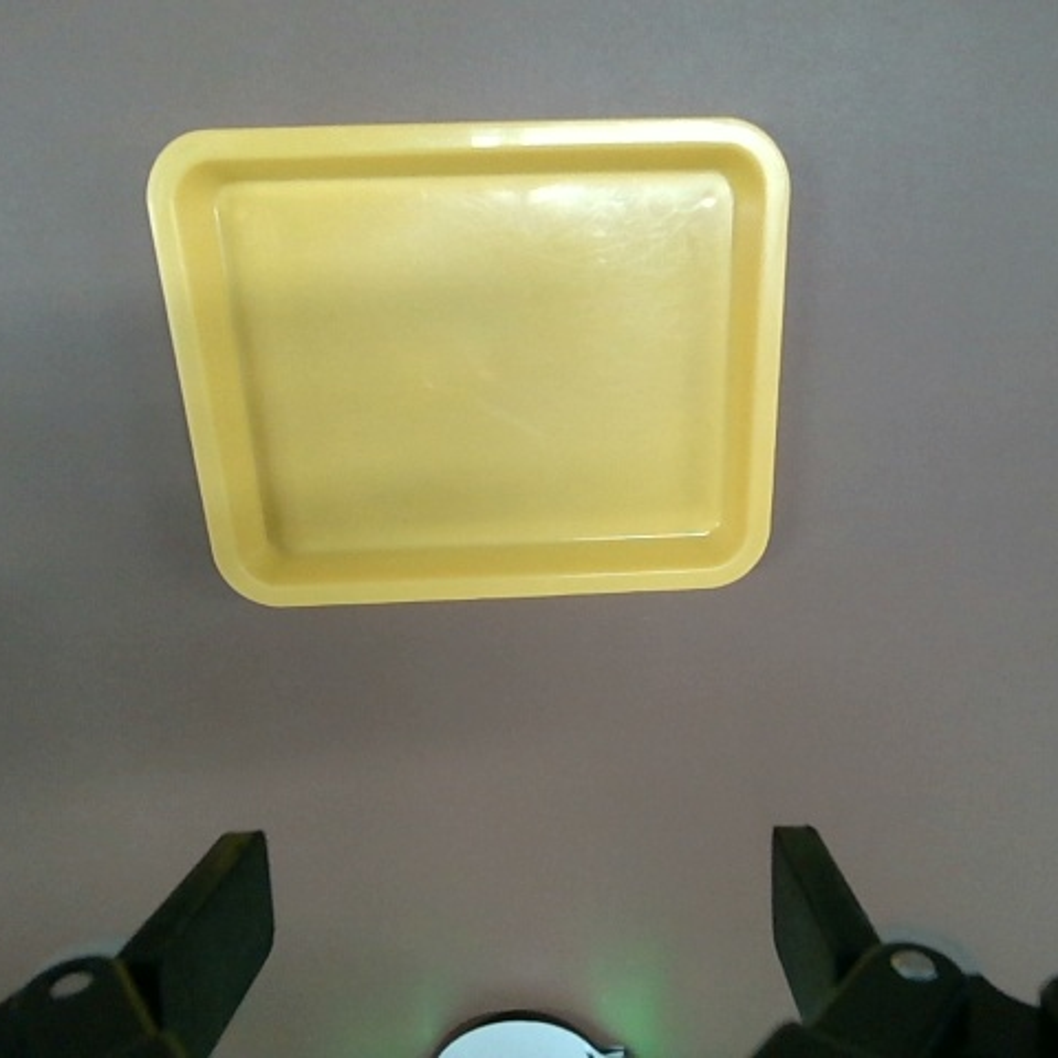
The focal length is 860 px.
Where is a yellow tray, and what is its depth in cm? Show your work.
Pixel: (477, 351)
Opposite edges: (179, 369), (776, 354)
Span in the image = sqrt((776 - 179)^2 + (369 - 354)^2) = 597 px
Actual span: about 32.8 cm
Depth = focal length * actual span / span in the image = 860 * 32.8 / 597 = 47.2 cm
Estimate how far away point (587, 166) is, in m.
0.457
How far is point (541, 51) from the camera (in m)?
0.439
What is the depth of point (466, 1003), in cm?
67.2
